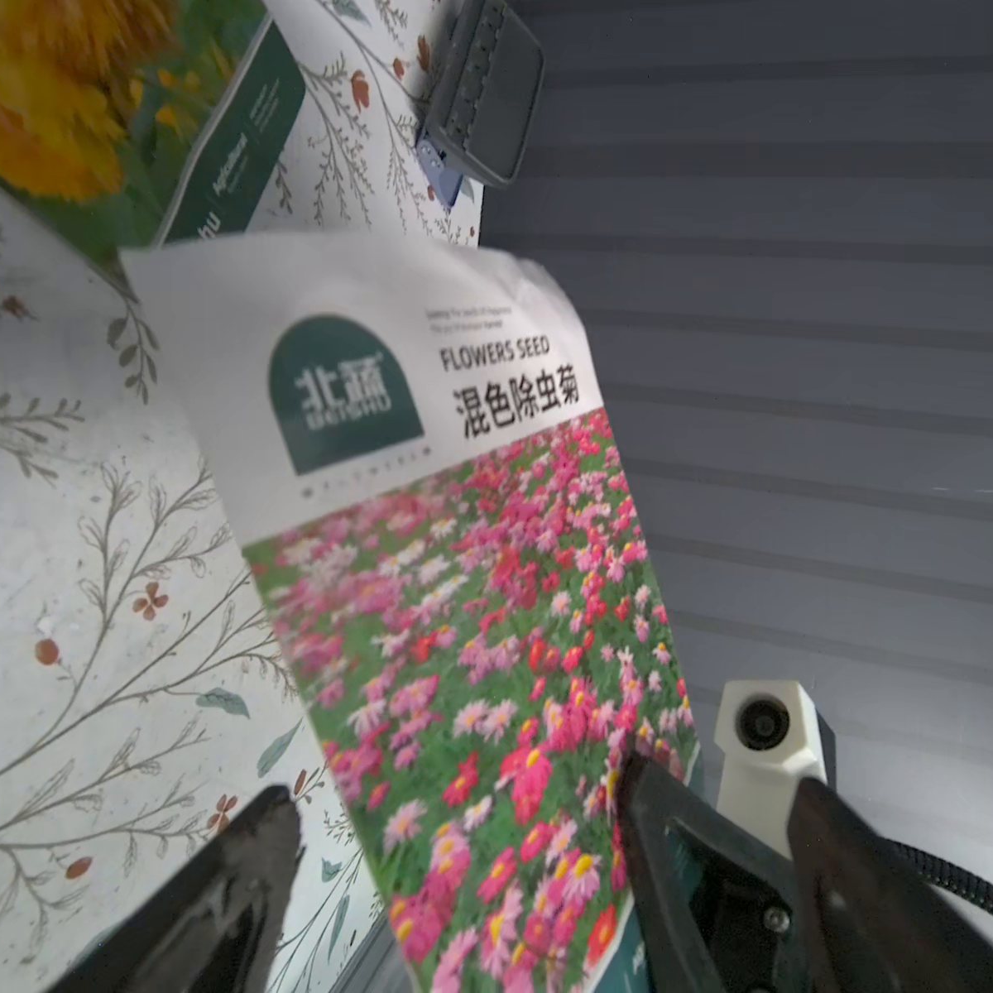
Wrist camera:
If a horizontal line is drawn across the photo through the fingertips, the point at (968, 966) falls below it.
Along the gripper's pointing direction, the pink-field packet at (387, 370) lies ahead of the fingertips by 3.8 centimetres.
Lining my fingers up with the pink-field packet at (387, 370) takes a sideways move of 2.7 centimetres left.
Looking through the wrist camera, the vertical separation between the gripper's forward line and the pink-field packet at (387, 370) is 6.1 centimetres up.
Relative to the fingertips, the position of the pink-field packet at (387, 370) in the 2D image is higher.
